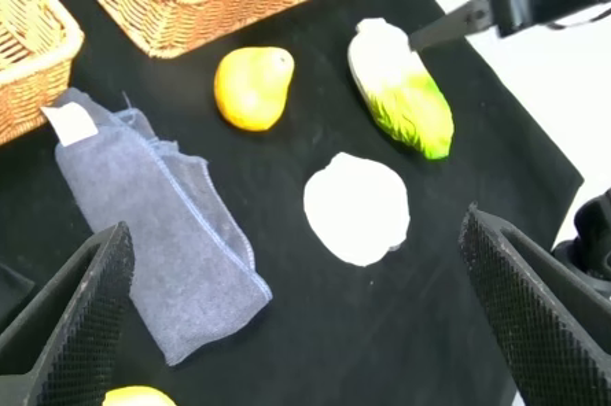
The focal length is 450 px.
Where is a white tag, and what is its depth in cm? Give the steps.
Pixel: (69, 118)
Endpoints: (54, 129), (85, 111)
Size in pixels = √((85 − 54)² + (129 − 111)²) = 36 px
True size ≈ 2.5 cm
Distance from the camera = focal length × true size / size in pixels = 450 × 2.5 / 36 = 31.2 cm
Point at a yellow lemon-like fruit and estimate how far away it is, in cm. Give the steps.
Pixel: (256, 69)
Endpoints: (241, 128), (260, 47)
Size in pixels = √((260 − 241)² + (128 − 47)²) = 83 px
True size ≈ 7.2 cm
Distance from the camera = focal length × true size / size in pixels = 450 × 7.2 / 83 = 39.0 cm
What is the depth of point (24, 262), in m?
0.283
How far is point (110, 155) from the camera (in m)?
0.314
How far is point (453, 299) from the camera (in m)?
0.459
